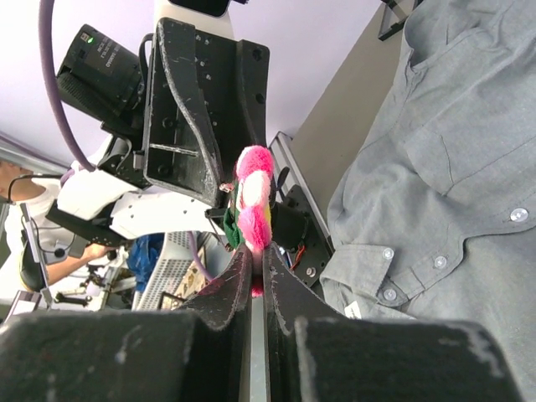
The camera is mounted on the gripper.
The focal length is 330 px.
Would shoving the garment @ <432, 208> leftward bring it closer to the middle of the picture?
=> Yes.
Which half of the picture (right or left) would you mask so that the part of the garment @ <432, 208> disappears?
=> Right.
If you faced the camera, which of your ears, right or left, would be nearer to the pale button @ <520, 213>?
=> Left.
